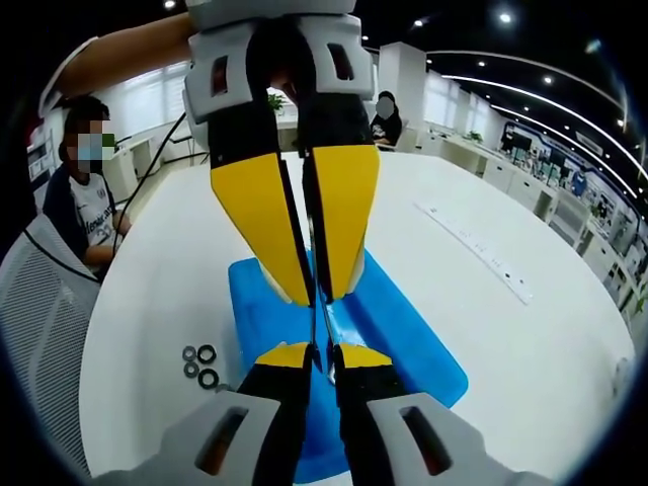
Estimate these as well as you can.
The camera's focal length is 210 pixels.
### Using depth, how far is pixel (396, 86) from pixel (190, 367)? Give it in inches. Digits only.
174.6

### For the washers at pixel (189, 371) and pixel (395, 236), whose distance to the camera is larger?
pixel (395, 236)

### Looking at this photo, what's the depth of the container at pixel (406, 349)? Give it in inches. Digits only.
5.7

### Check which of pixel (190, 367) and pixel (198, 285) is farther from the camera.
pixel (198, 285)

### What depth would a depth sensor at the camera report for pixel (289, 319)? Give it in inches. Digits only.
7.3

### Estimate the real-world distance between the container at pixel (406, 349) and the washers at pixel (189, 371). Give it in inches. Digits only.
7.1

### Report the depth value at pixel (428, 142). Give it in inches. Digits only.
105.6

